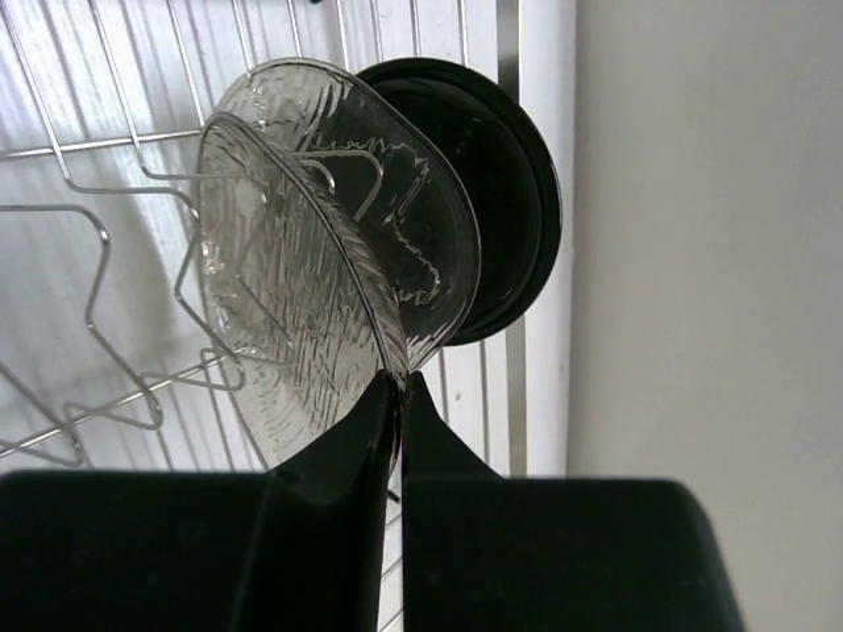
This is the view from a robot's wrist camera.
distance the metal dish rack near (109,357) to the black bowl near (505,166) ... 21.2 centimetres.
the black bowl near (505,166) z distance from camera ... 24.3 centimetres.
